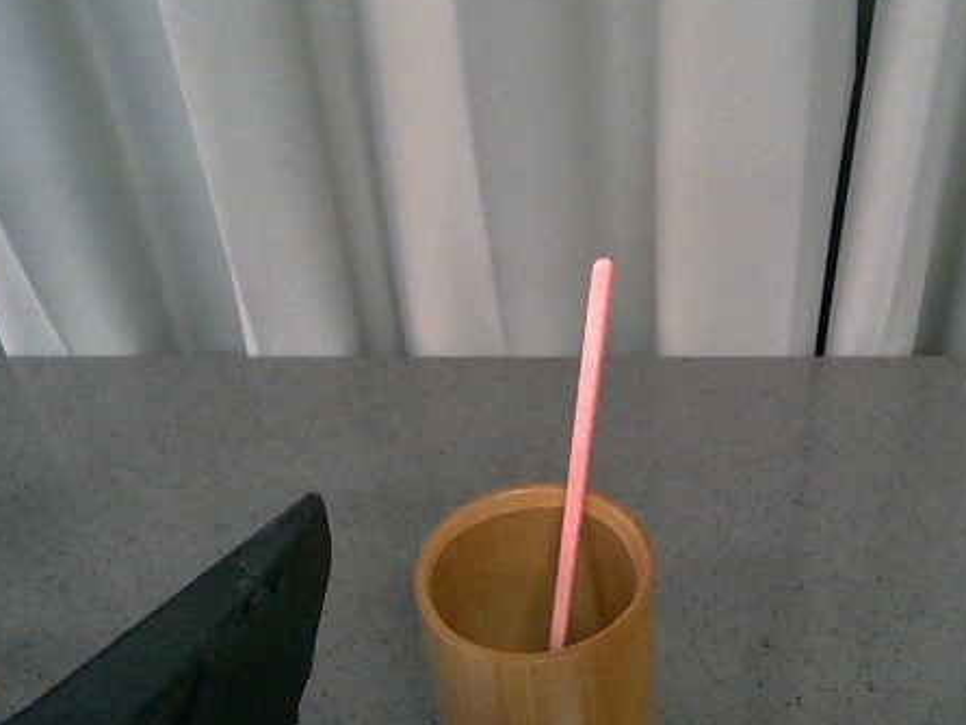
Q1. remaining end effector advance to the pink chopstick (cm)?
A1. 20.1cm

